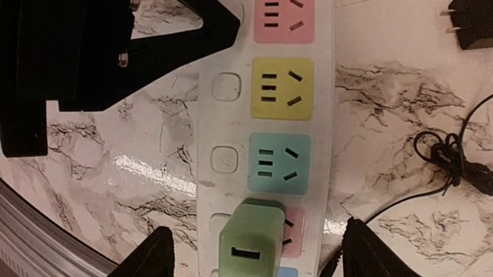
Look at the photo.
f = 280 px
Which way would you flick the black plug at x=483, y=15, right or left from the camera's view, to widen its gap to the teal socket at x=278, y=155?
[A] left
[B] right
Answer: [B]
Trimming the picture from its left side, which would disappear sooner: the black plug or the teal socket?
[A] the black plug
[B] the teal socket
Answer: [B]
